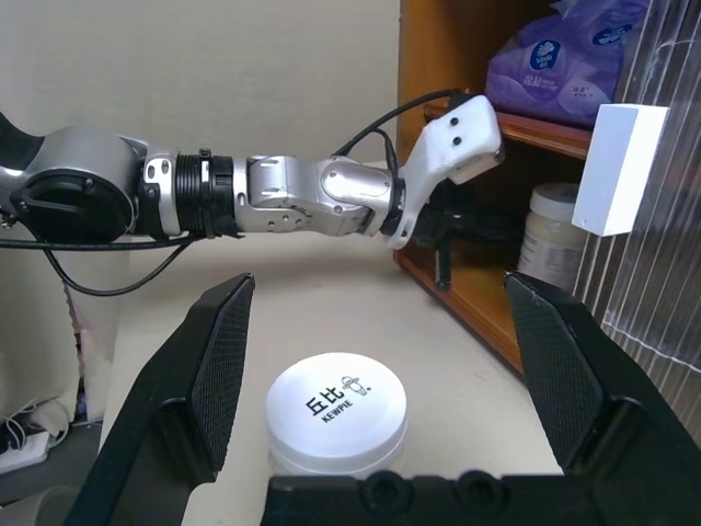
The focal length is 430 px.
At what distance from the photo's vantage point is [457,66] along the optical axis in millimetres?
343

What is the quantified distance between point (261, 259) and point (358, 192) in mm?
173

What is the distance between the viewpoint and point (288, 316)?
368mm

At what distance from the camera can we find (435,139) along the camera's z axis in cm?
28.3

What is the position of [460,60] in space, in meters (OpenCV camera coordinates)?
(0.092, -0.160, 0.342)

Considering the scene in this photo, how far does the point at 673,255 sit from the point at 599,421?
15.2 centimetres

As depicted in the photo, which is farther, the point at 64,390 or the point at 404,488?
the point at 64,390

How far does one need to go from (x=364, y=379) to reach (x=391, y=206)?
0.567 feet

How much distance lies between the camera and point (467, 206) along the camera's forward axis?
32.5 centimetres

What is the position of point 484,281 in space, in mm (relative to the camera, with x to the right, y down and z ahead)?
(118, 16, 364)

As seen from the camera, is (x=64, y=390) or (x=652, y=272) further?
(x=64, y=390)

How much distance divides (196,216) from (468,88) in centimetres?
23.8

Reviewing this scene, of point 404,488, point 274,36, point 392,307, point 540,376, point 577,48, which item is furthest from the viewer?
point 274,36

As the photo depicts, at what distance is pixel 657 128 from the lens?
0.571ft

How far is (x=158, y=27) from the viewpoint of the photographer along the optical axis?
86.8cm

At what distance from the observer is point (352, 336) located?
0.34 m

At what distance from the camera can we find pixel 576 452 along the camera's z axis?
74mm

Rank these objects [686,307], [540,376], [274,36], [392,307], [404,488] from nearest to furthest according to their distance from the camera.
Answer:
[404,488] → [540,376] → [686,307] → [392,307] → [274,36]

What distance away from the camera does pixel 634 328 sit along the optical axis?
20.3cm

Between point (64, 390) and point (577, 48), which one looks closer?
point (577, 48)

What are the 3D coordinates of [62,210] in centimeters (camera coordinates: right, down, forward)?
(-17.5, -3.1, 26.5)

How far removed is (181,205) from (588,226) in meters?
0.25

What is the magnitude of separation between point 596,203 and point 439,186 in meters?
0.15
